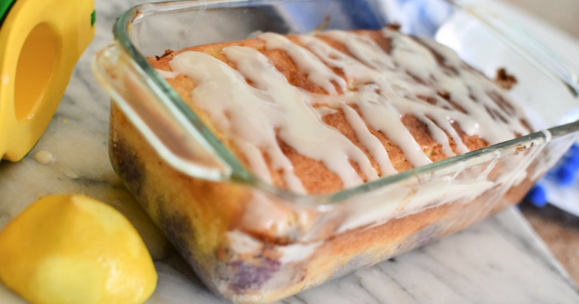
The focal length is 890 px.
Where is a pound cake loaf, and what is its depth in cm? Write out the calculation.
Pixel: (323, 154)
Edges: (129, 186), (526, 122)
Apparent size = √((526 − 129)² + (186 − 122)²) = 402 px
Actual size ≈ 19.0 cm
Depth = focal length × actual size / apparent size = 890 × 19.0 / 402 = 42.1 cm
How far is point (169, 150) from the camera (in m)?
0.359
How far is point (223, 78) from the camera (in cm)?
41.9
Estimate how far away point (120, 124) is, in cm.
42.0
